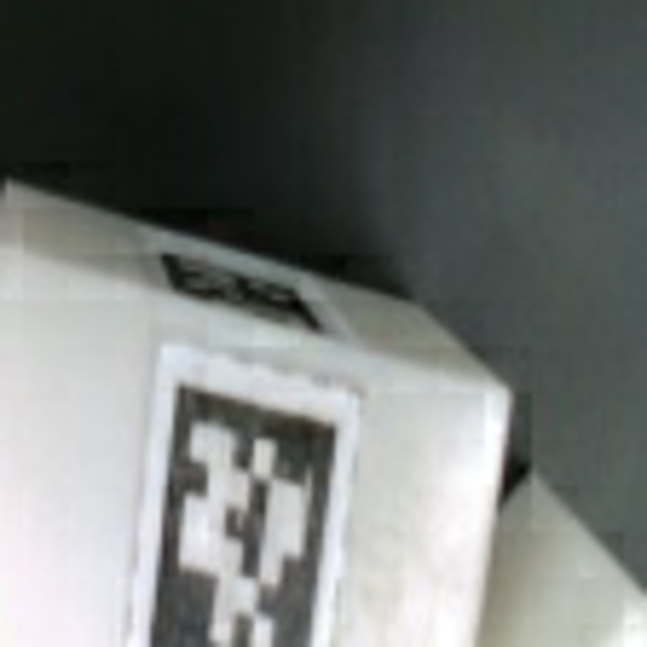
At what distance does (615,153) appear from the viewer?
14.8cm

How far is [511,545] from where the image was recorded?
142 mm

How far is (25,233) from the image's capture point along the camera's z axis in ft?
0.331

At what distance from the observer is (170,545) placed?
0.343 feet

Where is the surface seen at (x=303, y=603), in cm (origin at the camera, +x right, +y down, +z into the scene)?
(-0.2, 1.9, 11.0)

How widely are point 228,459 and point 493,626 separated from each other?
0.049 metres

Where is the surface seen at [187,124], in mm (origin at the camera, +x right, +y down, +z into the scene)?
(-19, -16, 129)

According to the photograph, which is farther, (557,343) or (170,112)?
(557,343)

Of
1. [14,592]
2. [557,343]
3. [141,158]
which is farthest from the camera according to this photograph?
[557,343]

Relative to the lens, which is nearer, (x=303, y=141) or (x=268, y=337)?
(x=268, y=337)

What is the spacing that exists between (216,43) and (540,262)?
0.179 ft

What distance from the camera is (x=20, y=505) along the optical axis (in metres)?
0.099

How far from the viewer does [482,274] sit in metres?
0.145

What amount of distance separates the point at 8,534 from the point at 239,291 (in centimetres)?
3.2

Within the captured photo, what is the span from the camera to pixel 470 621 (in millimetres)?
115

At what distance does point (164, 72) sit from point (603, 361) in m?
0.075

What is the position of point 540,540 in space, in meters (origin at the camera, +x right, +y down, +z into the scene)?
(0.032, 0.018, 0.139)

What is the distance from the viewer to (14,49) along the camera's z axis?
0.121 metres

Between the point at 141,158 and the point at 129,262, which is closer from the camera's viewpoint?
the point at 129,262

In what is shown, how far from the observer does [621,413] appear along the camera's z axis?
154mm

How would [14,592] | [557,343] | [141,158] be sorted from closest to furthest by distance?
[14,592] → [141,158] → [557,343]

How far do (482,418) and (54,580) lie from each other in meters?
0.052
